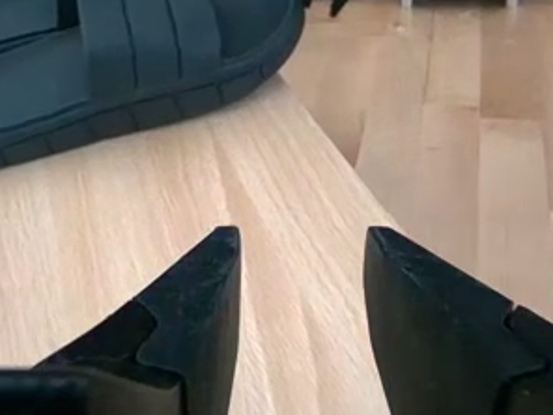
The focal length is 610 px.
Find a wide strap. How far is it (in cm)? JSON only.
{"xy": [146, 14], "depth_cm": 31.1}
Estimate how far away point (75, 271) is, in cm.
25.8
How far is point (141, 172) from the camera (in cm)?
30.1
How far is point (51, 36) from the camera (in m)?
0.357
